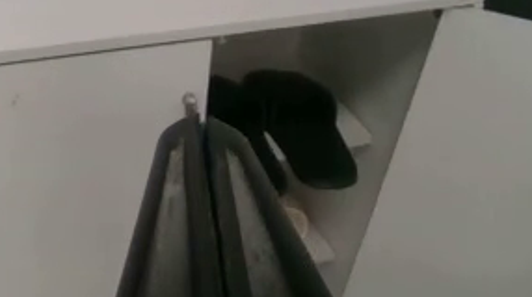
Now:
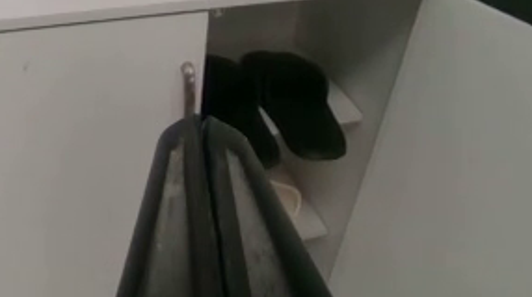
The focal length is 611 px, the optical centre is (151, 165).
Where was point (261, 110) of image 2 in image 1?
[266, 135]
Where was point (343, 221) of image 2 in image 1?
[353, 246]
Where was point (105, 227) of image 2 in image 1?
[103, 263]
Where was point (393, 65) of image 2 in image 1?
[406, 88]
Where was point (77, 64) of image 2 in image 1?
[70, 97]
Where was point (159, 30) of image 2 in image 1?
[158, 60]
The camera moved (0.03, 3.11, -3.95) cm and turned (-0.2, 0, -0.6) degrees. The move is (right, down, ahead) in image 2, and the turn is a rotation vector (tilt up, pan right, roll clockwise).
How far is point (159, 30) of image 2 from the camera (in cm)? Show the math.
In image 1: (158, 60)
Lens distortion: small
With the camera's turn undone = (158, 60) rotated by (0.2, 0, 0.6) degrees = (159, 58)
Disparity in y = 58 - 30 = 28 px
Pixels from centre = 58 - 165 = -107 px
Depth = (focal length × move down - pixels from centre × move ahead) / disparity = (611 × 3.11 - (-107) × (-3.95)) / 28 = (1900.21 - 422.65) / 28 = 1477.56 / 28 = 52.8 cm
